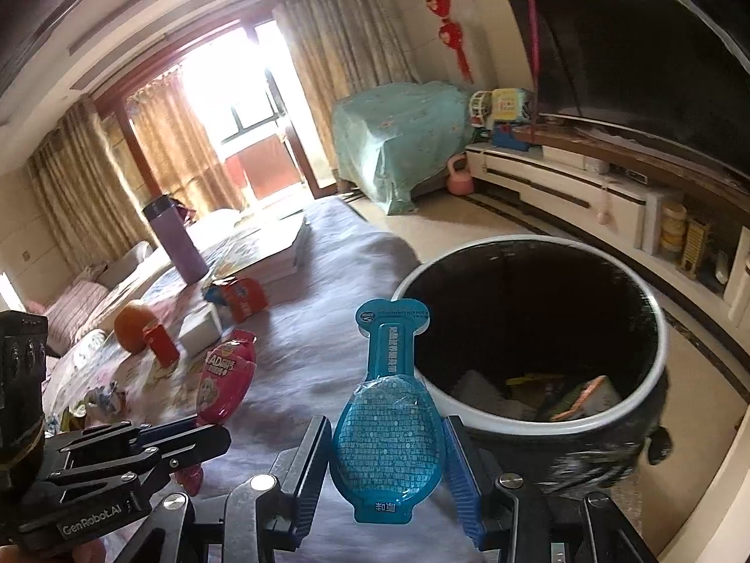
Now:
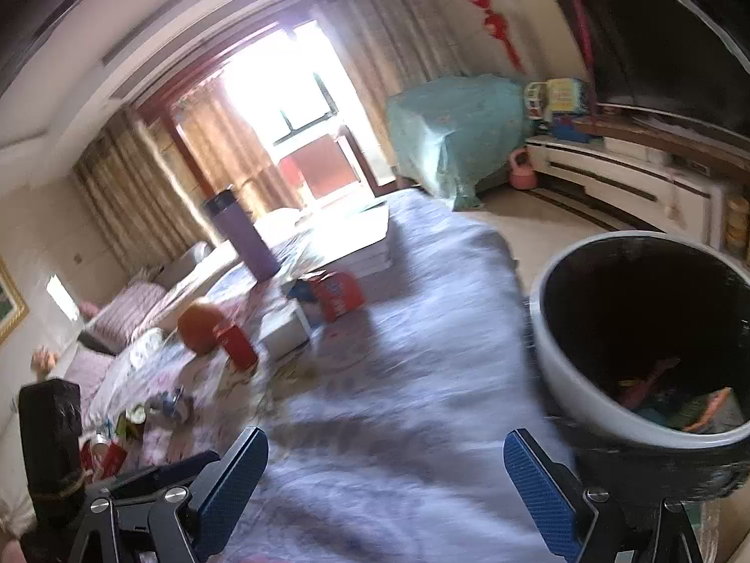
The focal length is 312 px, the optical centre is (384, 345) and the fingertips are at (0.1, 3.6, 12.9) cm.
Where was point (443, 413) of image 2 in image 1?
[308, 398]
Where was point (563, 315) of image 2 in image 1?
[445, 316]
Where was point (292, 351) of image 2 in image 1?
[206, 348]
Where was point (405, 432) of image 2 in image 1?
[279, 414]
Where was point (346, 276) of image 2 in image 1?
[252, 282]
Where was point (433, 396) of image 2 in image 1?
[303, 384]
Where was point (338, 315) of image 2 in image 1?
[245, 316]
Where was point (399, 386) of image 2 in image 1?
[281, 377]
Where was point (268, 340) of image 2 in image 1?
[185, 339]
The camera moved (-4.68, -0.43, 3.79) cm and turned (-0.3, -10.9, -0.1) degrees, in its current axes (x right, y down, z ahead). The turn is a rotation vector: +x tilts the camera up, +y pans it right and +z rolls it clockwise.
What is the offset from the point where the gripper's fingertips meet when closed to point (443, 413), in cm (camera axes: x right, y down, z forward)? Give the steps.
Match in image 1: (308, 398)
Lens distortion: small
Corrected for the turn = (308, 398) rotated by (0.3, 10.9, 0.1) degrees = (369, 395)
Disparity in x = 369 - 443 = -74 px
Pixels from centre = 369 - 384 = -15 px
Depth = (focal length * move right - pixels from centre * move ahead) / disparity = (312 * (-4.68) - (-15) * 3.79) / (-74) = (-1460.16 - (-56.85)) / (-74) = -1403.31 / (-74) = 19.0 cm
Right of the camera: about 3.7 cm
Down from the camera: about 4.2 cm
Offset = (right, down, depth) - fingertips = (3.7, 4.2, 19.0) - (0.1, 3.6, 12.9) = (3.6, 0.6, 6.1) cm
Between the fingers? no
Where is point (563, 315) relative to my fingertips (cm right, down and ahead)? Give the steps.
Match in image 1: (445, 316)
Lens distortion: too large to triangulate
Depth by eye: about 20.8 cm
Right of the camera: about 13.6 cm
Down from the camera: about -2.3 cm
Offset = (right, down, depth) - fingertips = (13.6, -2.3, 20.8) - (0.1, 3.6, 12.9) = (13.5, -5.9, 7.9) cm
Between the fingers? no
